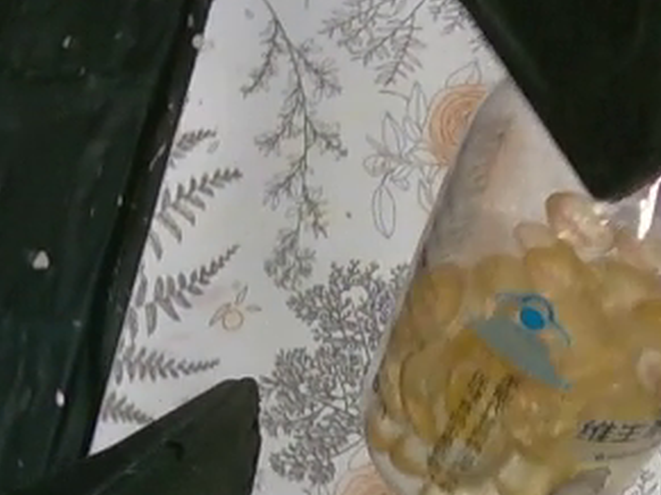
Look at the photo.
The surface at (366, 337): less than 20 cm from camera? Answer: No.
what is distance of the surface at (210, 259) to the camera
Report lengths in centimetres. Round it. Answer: 34
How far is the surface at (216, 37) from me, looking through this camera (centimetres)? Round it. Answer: 37
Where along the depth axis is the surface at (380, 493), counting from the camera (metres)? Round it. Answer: 0.31
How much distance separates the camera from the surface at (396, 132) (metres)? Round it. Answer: 0.34
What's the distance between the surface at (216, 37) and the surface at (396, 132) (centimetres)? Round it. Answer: 8
